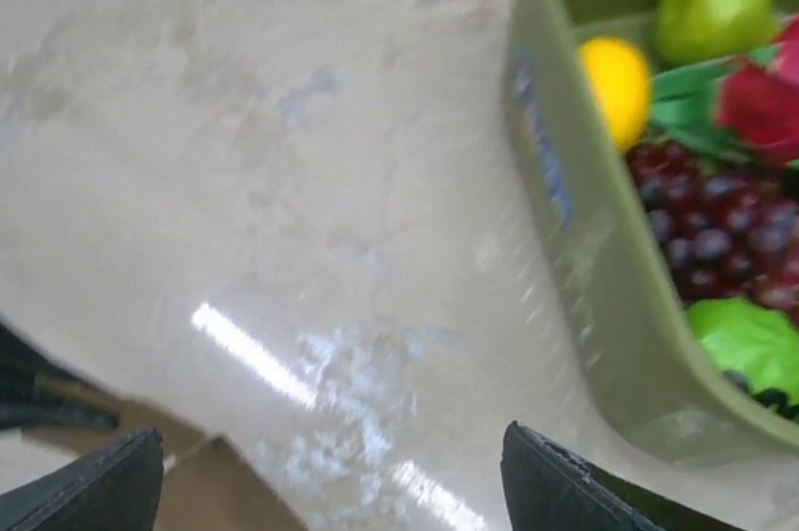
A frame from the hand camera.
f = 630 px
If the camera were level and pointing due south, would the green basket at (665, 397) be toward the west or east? west
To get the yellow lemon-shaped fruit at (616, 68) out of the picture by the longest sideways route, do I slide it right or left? left
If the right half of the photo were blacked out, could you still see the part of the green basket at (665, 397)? no
